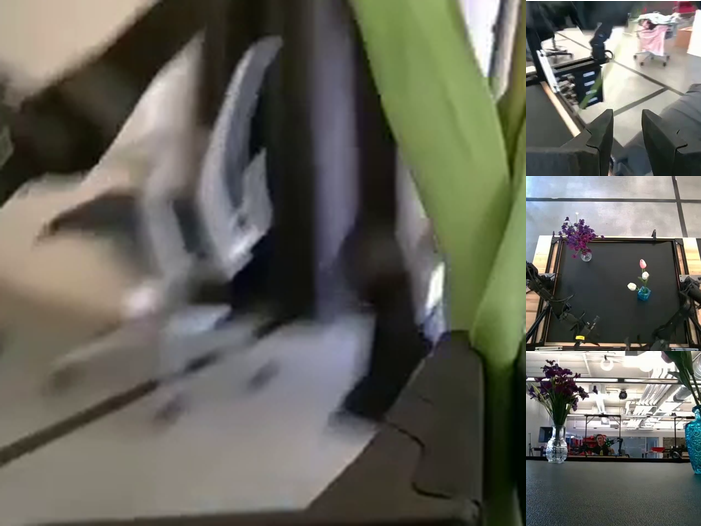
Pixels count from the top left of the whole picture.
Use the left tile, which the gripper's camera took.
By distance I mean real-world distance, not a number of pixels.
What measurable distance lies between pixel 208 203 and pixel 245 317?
868 millimetres

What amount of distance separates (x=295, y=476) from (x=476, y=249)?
210.0 cm

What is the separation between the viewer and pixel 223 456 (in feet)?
7.215

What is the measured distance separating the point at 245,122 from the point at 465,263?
266.1 cm

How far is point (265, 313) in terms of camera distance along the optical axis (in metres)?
3.248

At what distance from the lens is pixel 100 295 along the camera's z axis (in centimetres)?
340.4

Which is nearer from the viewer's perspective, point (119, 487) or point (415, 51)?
point (415, 51)

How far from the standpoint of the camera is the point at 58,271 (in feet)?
11.334

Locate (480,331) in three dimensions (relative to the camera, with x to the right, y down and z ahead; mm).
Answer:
(30, 10, 96)

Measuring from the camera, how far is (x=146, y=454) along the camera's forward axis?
7.265ft

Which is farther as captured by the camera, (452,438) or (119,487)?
(119,487)

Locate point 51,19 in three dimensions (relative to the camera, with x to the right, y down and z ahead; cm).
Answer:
(-69.3, -83.6, 267.4)

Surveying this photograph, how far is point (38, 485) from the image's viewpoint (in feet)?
6.812

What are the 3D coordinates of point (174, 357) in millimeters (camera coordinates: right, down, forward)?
(-301, 348, 2813)

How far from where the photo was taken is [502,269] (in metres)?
0.096

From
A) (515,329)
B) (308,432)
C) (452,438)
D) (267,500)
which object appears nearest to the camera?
(452,438)

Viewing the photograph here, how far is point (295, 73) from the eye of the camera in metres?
2.866

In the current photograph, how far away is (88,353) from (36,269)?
716mm

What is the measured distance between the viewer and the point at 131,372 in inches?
108.91

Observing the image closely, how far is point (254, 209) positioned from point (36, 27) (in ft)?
3.135

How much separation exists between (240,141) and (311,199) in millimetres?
522

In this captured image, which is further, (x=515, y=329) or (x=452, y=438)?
(x=515, y=329)

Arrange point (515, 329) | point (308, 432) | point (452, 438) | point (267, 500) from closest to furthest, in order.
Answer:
point (452, 438) < point (515, 329) < point (267, 500) < point (308, 432)
